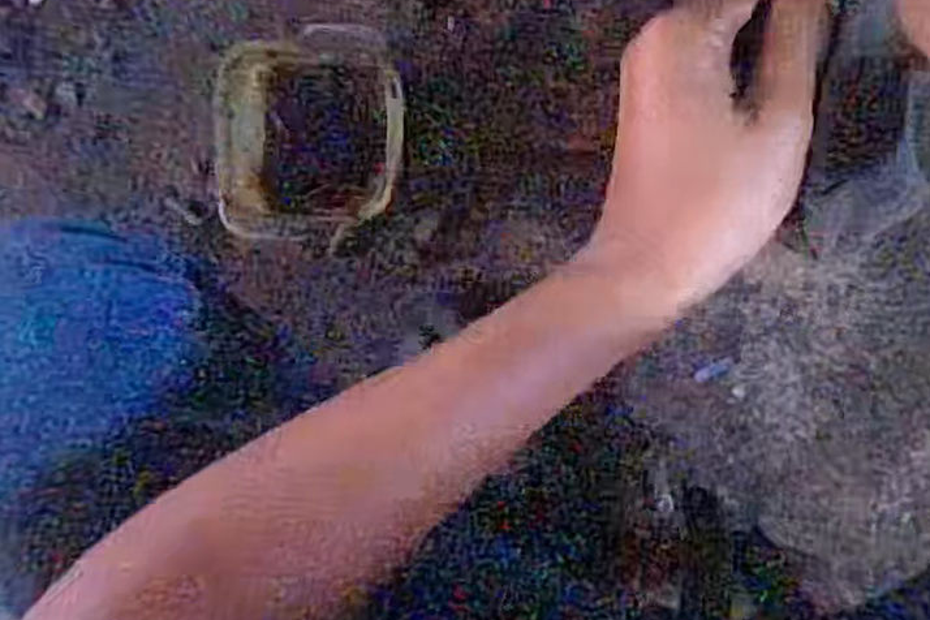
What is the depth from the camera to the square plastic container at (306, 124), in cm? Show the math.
Edge pixels: (311, 28), (309, 249)
Real size across the view ≈ 17.2 cm
Size in pixels = √((311 - 309)² + (249 - 28)²) = 221 px
Focal length ≈ 970 px
Depth = focal length · real size / size in pixels = 970 · 17.2 / 221 = 75.5 cm
